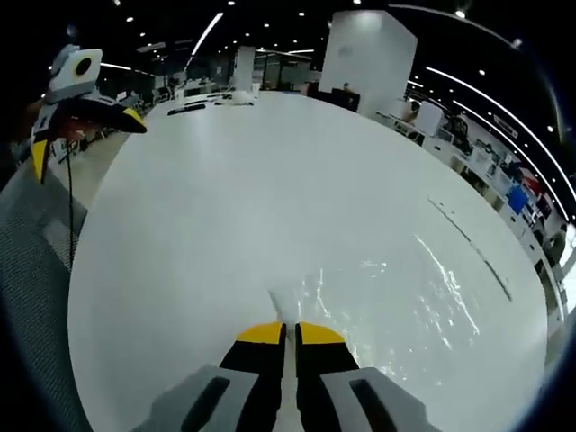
Farther one, point (275,88) or point (174,137)?
A. point (275,88)
B. point (174,137)

A

Farther one, point (277,68) or point (143,231)?
A. point (143,231)
B. point (277,68)

B

Farther one, point (290,386) or point (358,74)?
A. point (290,386)
B. point (358,74)

B

please estimate depth for point (379,280)
A. 0.322 m
B. 0.166 m
C. 0.044 m
D. 0.086 m

B

How far off is point (379,280) from point (143,231)?
A. 0.067 m
B. 0.484 m
C. 0.250 m
D. 0.129 m

C

